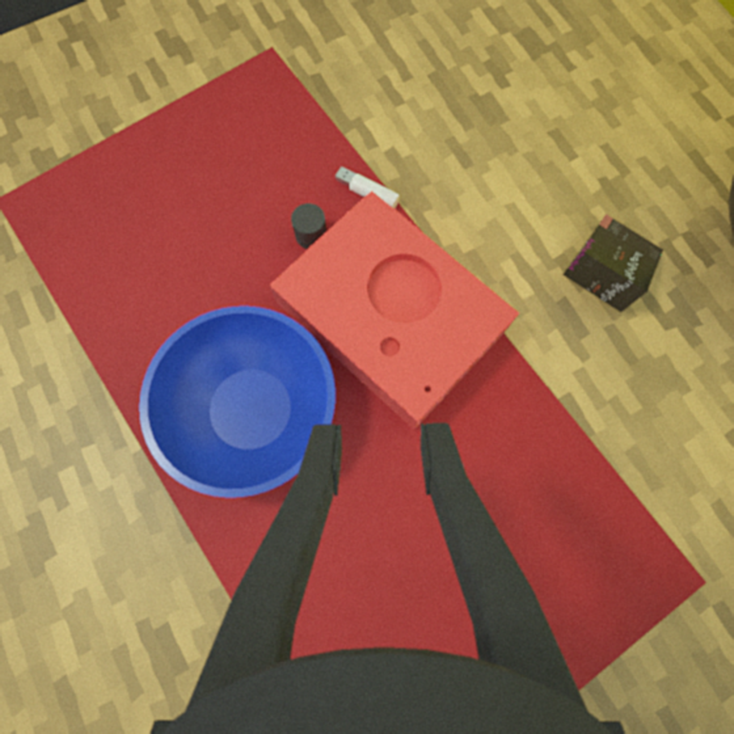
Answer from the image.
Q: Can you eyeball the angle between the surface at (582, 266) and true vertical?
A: 0°
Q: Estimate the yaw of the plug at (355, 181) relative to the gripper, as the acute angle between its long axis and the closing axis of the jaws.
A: 30°
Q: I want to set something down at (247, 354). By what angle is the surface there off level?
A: 38°
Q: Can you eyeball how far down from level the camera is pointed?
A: 75°
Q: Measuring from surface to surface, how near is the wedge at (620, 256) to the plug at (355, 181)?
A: 121 mm
